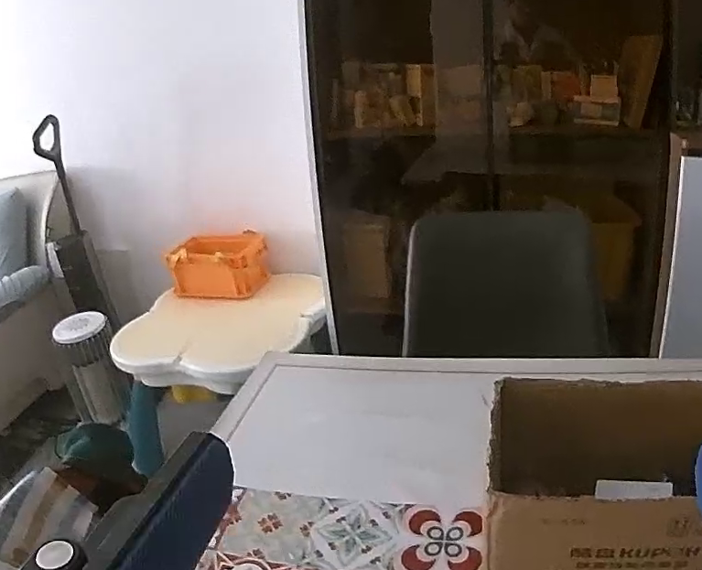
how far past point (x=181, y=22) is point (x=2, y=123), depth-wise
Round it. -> 0.4 meters
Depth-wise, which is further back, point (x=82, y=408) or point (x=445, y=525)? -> point (x=82, y=408)
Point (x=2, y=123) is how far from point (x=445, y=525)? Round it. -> 2.4 meters
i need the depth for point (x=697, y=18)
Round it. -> 1.2 meters
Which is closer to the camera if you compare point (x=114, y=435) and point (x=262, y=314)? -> point (x=114, y=435)
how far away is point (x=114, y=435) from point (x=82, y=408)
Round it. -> 1.2 meters
